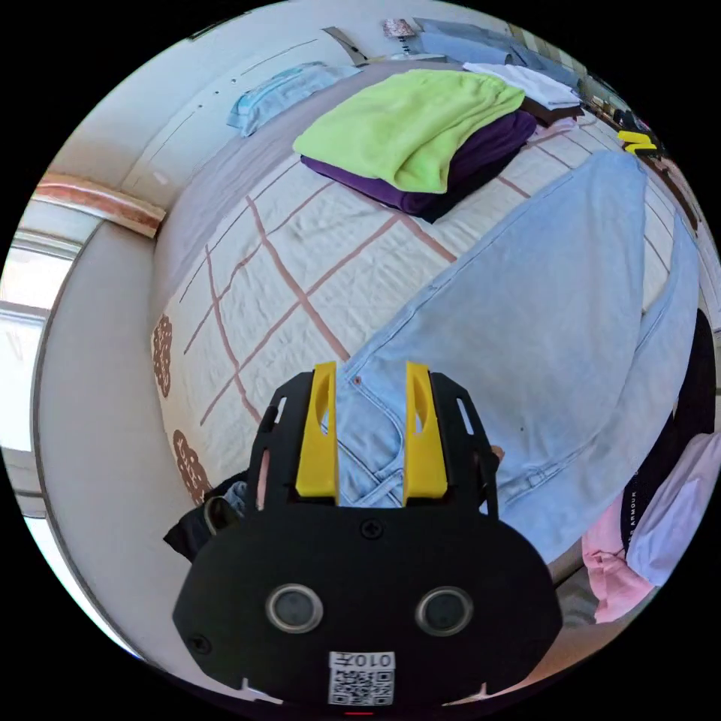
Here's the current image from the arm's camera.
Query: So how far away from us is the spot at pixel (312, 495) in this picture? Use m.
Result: I'd say 0.062 m.
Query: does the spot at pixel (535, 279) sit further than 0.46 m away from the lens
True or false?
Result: false
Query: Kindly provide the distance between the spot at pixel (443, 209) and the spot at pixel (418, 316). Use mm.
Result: Best guess: 175 mm.
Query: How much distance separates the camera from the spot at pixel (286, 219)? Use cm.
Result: The depth is 35.7 cm.
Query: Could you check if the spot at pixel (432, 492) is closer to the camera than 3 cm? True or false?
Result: false
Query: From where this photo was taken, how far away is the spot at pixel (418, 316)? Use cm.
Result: Estimated at 24.2 cm.
